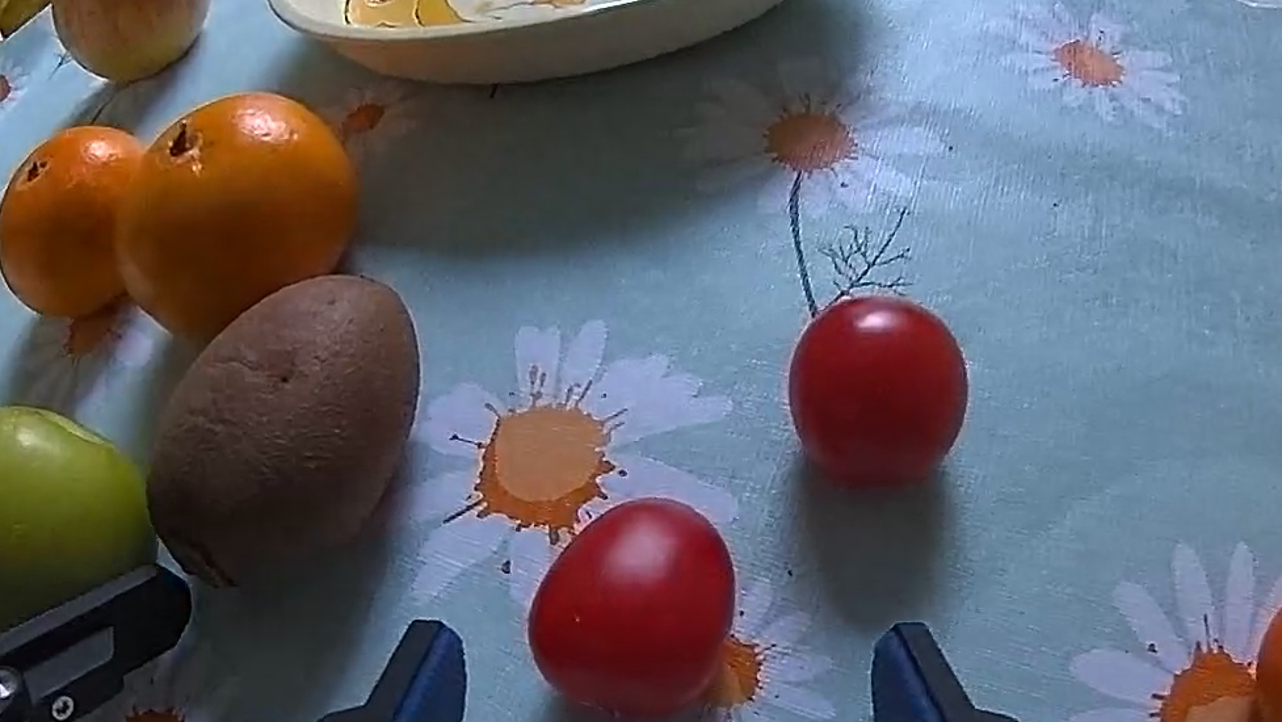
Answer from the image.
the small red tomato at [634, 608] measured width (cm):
2.8
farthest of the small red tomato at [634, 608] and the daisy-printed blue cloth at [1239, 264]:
daisy-printed blue cloth
